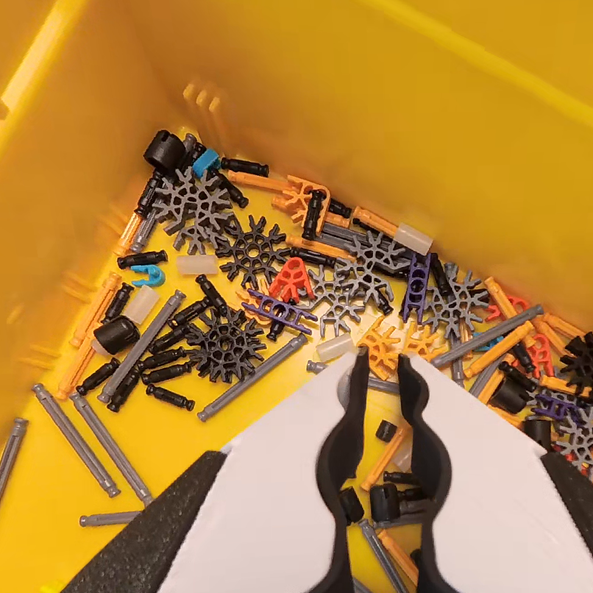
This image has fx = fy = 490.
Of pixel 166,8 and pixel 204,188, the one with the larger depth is pixel 204,188.
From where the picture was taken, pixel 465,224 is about fourteen centimetres away.
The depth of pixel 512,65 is nine centimetres.
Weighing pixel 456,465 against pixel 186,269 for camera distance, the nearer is pixel 456,465.
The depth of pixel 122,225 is seventeen centimetres.
